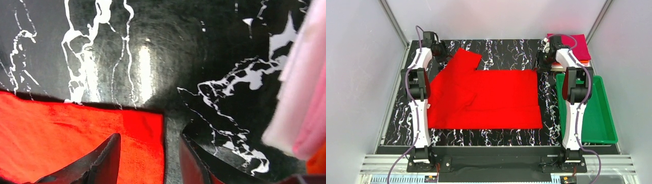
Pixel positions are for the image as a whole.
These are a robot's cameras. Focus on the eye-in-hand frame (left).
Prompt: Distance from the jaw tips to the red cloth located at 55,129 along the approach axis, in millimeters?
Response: That'd be 34 mm.

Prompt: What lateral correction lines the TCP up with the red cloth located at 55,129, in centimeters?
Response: About 8.7 cm left.

